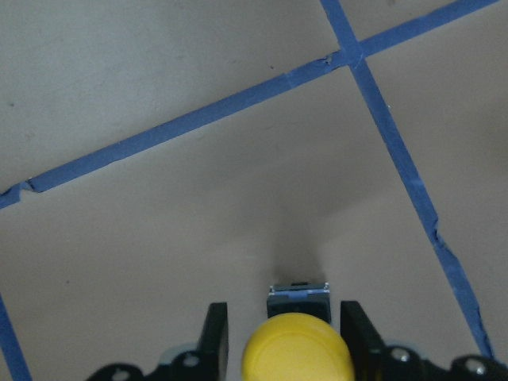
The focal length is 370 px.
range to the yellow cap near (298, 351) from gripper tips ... 3.5cm
